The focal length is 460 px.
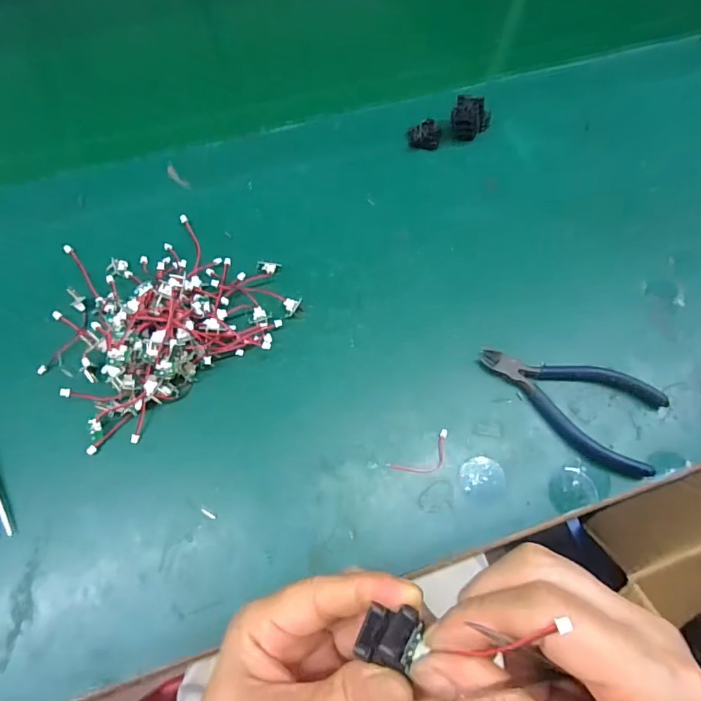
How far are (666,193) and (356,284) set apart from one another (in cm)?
26.6

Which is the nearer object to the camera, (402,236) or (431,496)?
(431,496)

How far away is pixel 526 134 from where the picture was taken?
0.402m

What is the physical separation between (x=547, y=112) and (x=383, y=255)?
216 millimetres

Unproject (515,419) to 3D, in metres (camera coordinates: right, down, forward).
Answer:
(0.106, 0.044, 0.296)

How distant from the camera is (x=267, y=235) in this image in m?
0.349

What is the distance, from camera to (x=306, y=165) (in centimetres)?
37.5

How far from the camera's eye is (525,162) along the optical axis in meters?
0.388

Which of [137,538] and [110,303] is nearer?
[137,538]

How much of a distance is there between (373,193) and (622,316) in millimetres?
206

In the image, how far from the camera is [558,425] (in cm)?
29.4

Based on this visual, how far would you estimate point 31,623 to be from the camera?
0.249 metres

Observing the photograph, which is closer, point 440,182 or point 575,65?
point 440,182

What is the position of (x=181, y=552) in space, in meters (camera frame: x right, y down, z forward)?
(-0.096, 0.115, 0.262)

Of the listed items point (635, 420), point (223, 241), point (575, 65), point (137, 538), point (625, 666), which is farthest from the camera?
point (575, 65)

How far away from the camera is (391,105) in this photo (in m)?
0.417

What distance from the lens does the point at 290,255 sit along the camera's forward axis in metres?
0.342

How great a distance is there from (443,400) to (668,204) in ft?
0.837

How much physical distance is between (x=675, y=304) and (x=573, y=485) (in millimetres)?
162

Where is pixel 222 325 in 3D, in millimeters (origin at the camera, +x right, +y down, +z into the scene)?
(-85, -17, 307)

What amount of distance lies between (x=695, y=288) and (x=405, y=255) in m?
0.215

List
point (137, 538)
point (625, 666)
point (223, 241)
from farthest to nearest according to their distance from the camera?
point (223, 241) > point (137, 538) > point (625, 666)

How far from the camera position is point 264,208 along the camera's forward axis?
1.175ft
